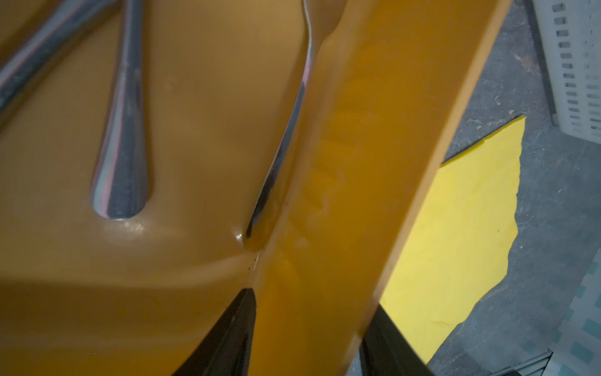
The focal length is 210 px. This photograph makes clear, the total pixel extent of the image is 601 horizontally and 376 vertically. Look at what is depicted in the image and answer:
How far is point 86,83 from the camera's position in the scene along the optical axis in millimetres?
77

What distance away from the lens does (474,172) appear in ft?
0.622

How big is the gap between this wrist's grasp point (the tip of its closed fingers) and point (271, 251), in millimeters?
31

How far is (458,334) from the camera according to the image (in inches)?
10.38

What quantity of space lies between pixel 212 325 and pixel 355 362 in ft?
0.473

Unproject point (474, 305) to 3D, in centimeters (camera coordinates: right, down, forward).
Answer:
(21.4, 14.6, 26.3)

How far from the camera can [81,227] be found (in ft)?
0.284

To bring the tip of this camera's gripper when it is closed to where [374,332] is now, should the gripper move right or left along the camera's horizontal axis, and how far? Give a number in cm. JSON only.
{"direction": "right", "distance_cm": 2.5}

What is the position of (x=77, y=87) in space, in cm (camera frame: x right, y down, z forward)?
(-8.3, -3.2, 7.6)

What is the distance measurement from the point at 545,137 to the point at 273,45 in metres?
0.315

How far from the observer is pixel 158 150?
0.091m

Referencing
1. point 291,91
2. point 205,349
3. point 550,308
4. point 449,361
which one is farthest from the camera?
point 550,308

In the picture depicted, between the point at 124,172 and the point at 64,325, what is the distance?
7.0cm

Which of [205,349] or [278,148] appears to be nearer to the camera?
[205,349]

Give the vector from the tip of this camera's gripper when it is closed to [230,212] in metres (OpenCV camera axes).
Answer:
(-0.038, -0.036, 0.016)

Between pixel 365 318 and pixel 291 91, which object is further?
pixel 291 91

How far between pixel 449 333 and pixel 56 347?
333 millimetres

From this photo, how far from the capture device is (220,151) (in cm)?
10.1

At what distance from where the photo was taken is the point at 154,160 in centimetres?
9.1

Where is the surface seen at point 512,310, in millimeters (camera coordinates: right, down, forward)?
(325, 188, 327)

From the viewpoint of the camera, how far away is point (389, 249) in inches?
2.71

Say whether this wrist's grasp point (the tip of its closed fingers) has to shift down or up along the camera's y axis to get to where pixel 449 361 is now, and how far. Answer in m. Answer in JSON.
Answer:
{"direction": "down", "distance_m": 0.167}

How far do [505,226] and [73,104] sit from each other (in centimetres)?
36.3

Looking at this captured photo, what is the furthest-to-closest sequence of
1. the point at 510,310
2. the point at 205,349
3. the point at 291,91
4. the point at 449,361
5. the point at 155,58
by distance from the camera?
the point at 510,310, the point at 449,361, the point at 291,91, the point at 155,58, the point at 205,349

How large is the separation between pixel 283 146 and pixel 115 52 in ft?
0.243

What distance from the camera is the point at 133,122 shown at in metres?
0.085
